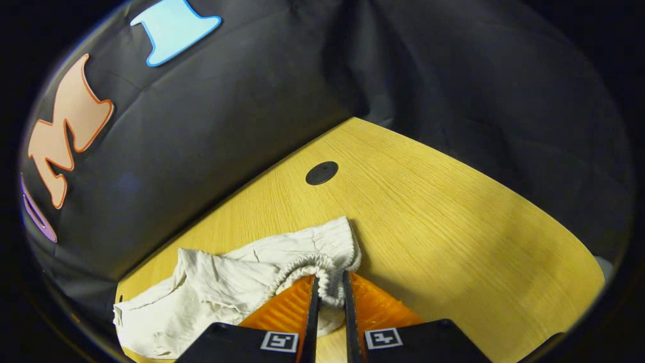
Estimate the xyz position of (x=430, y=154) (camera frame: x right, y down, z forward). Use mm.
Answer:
(144, -42, 244)

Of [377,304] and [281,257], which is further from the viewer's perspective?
[281,257]

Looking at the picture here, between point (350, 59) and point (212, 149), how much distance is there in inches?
13.68

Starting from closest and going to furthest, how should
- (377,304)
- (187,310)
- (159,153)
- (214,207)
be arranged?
(377,304)
(187,310)
(159,153)
(214,207)

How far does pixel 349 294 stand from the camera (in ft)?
0.325

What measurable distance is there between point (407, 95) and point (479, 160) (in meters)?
0.246

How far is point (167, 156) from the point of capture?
0.994 feet

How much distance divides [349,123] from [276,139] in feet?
0.523

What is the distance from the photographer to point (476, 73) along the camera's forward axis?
24.3 centimetres

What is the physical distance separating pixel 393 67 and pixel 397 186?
338 millimetres

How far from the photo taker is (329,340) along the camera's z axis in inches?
4.56

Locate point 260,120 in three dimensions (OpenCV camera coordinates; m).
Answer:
(-0.115, -0.130, 0.354)

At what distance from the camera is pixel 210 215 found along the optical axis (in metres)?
0.382

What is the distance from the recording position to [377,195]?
232mm

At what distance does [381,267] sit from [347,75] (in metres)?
0.403

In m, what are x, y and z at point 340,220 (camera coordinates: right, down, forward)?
(0.018, 0.044, 0.201)

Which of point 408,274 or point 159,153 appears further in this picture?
point 159,153

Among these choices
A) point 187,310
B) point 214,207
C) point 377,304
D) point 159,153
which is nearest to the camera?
point 377,304

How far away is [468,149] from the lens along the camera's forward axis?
38.4cm

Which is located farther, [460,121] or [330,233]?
[460,121]

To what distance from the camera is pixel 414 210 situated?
0.628ft

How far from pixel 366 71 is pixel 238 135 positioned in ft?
1.007

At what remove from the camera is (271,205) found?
311 millimetres
